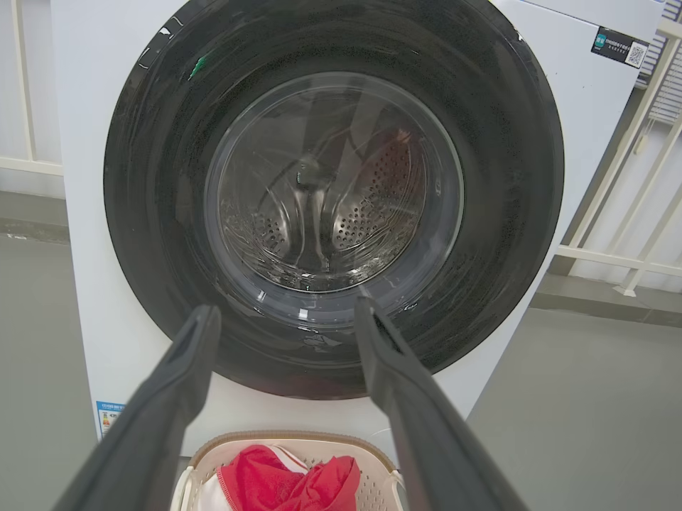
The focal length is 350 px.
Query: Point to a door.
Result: (504, 177)
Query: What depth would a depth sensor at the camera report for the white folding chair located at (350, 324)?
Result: no white folding chair visible
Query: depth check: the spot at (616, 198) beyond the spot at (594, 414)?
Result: yes
